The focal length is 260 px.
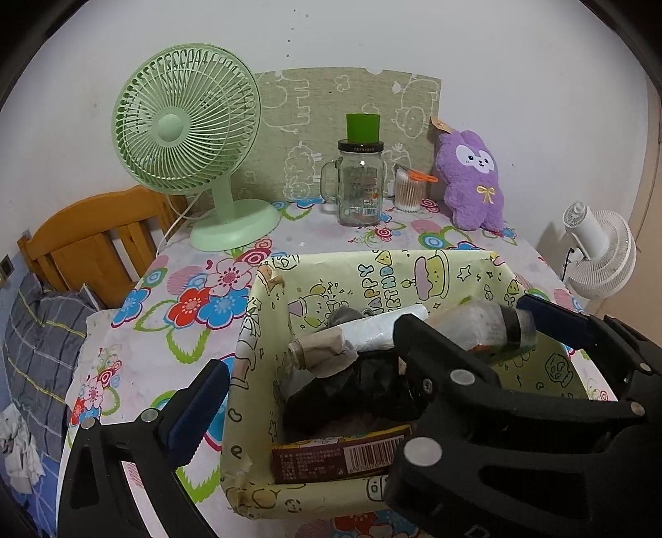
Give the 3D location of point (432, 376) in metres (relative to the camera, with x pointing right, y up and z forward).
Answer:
(0.029, -0.026, 0.069)

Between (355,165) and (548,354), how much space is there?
0.348 m

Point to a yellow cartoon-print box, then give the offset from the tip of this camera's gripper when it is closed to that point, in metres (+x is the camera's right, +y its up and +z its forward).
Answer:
(447, 273), offset (0.092, 0.047, 0.062)

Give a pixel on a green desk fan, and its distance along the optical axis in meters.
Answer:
(186, 137), 0.225 meters

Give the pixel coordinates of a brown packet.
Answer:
[339,455]

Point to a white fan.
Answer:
(600,253)

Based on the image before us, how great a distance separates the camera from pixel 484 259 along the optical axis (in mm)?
187

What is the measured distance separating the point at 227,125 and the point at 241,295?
0.694 feet

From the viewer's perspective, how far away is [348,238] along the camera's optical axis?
0.394m

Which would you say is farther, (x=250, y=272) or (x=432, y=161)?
(x=432, y=161)

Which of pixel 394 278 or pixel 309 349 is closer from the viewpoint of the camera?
pixel 309 349

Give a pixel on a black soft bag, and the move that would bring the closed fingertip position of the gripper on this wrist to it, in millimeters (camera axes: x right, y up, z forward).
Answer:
[356,393], offset (13, -26, 9)

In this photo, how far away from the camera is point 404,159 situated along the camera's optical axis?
47.7 cm

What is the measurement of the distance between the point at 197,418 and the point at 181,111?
30.7 cm

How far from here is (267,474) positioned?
0.094m

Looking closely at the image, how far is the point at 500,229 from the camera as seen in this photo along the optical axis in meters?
0.414

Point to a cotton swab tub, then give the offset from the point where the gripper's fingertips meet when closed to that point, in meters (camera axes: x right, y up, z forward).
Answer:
(410, 190), offset (0.145, 0.221, 0.312)

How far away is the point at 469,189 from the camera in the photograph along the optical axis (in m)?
0.388

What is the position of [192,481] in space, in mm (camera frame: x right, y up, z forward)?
(-113, -154, 136)

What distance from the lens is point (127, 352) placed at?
22.5 centimetres

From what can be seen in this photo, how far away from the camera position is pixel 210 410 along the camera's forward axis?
8.5 cm

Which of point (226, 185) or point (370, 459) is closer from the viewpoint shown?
point (370, 459)

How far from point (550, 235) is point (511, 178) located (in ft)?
0.997
